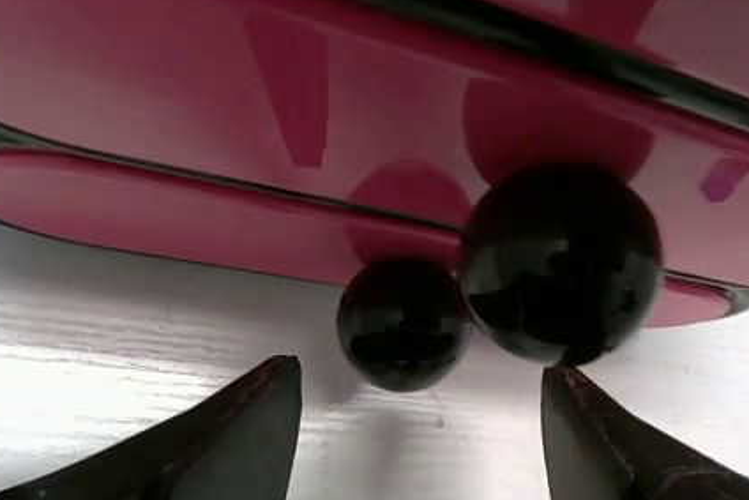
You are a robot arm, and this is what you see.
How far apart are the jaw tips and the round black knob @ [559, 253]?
Close to 6.6 cm.
